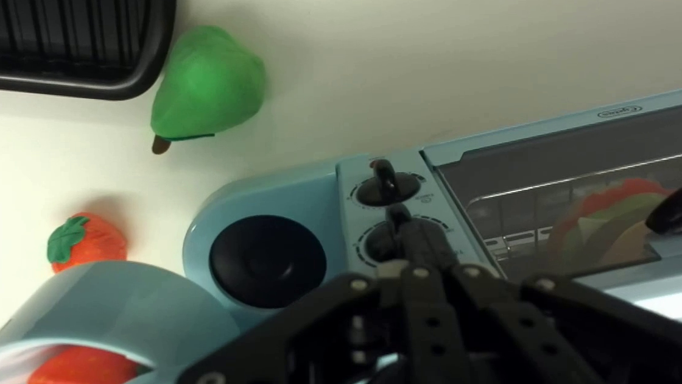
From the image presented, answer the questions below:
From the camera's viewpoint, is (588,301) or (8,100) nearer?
(588,301)

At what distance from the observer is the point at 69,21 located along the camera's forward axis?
292 millimetres

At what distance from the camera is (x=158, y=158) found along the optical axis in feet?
1.103

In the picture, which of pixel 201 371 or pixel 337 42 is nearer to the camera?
pixel 201 371

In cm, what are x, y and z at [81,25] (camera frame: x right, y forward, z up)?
(-17.1, 29.3, 10.9)

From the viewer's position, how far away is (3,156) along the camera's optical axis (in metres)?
0.331

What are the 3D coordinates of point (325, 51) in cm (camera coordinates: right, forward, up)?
(-1.1, 30.8, 9.6)

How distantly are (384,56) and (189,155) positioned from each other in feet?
0.529

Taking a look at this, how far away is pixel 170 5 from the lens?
0.272 meters

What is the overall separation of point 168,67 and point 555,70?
262mm

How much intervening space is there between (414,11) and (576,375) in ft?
0.878

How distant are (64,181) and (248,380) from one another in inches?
12.72

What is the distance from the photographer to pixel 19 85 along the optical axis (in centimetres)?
28.4

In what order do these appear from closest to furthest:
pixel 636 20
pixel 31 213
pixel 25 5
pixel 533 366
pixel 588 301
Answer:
pixel 533 366 < pixel 588 301 < pixel 25 5 < pixel 636 20 < pixel 31 213

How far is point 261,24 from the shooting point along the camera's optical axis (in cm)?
29.9

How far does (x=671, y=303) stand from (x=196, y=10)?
0.297 meters

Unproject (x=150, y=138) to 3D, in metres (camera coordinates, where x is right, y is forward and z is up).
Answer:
(-0.141, 0.329, 0.040)

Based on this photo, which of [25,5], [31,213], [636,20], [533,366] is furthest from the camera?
[31,213]

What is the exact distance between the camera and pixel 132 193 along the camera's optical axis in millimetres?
348

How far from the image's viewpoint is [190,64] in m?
0.253

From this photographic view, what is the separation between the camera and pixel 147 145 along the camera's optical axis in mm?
332

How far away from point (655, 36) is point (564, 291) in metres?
0.285

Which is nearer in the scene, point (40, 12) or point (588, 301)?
point (588, 301)
